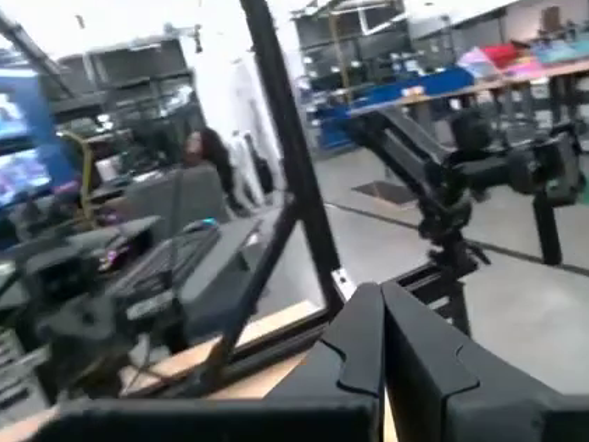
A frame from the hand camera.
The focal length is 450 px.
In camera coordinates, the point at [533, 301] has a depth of 2.26 metres.
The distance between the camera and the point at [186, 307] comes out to 0.87 metres.
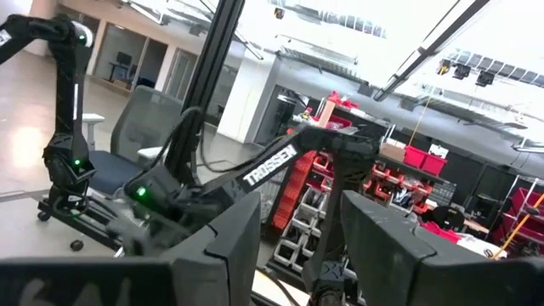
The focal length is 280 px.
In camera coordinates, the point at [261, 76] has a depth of 4.74 metres.
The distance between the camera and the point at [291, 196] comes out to 2.48 metres.
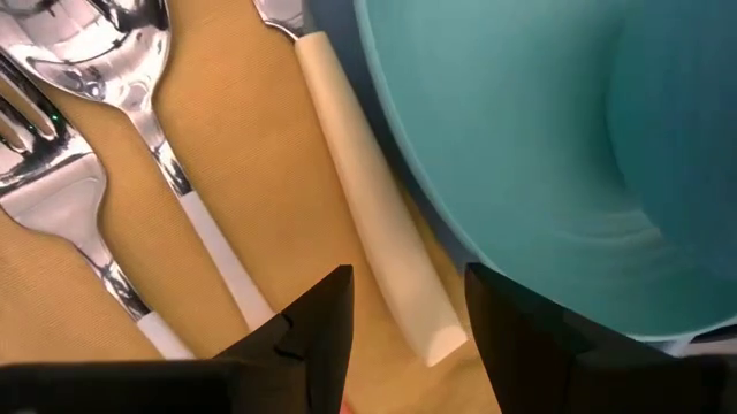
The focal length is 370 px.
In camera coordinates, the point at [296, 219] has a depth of 0.12 metres.
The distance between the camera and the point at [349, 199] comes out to 0.12 metres.
